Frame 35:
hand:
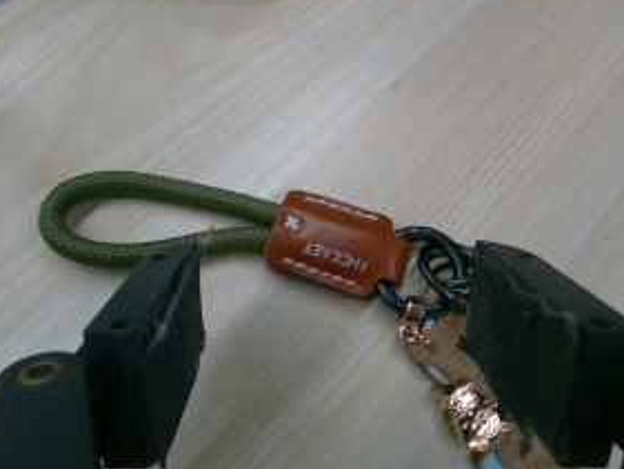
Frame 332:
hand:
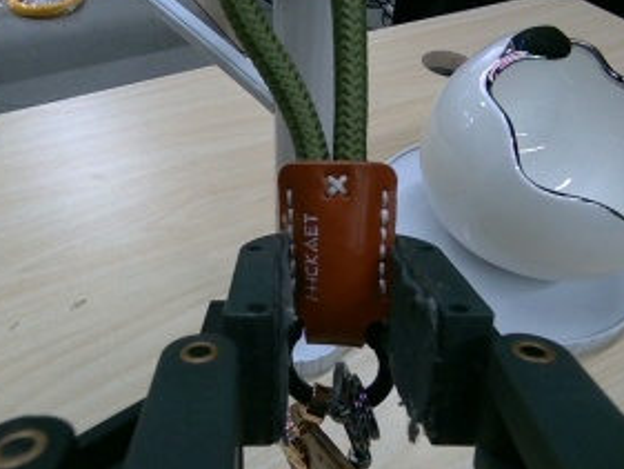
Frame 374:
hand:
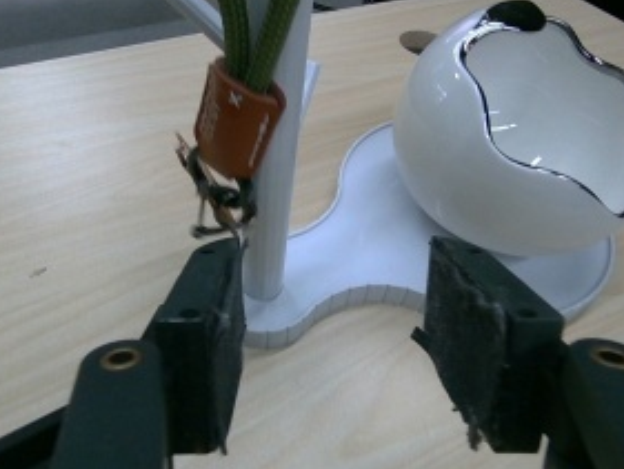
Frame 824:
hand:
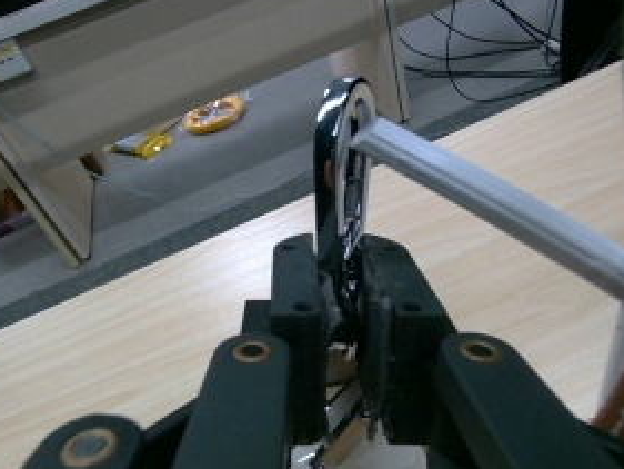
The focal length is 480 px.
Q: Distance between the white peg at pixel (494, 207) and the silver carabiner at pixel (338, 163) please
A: 27mm
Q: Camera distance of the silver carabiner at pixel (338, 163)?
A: 85mm
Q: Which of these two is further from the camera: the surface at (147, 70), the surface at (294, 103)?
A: The surface at (294, 103)
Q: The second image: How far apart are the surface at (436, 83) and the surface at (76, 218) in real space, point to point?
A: 320mm
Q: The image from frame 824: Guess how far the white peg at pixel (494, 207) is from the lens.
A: 77mm
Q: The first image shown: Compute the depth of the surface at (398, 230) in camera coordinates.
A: 140mm
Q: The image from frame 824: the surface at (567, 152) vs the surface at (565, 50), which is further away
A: The surface at (565, 50)
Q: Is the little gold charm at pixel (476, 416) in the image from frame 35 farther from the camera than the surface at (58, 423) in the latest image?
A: No
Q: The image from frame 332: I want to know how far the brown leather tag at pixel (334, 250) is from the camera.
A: 101mm
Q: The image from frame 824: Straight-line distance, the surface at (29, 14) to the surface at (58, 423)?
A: 1175mm
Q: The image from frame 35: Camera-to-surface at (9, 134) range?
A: 144mm
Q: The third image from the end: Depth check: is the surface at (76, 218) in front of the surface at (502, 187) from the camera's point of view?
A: No
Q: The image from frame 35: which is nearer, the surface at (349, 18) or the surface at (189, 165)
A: The surface at (189, 165)
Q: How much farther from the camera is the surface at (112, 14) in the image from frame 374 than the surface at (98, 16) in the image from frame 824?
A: 475mm
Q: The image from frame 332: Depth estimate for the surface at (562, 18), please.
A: 562mm
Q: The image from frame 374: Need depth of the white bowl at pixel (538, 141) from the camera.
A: 297mm
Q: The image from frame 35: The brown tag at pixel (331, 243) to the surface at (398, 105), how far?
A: 59mm
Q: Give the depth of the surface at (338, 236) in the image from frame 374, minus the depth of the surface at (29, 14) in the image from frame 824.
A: -843mm
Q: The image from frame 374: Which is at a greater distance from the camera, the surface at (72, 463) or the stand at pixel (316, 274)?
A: The stand at pixel (316, 274)
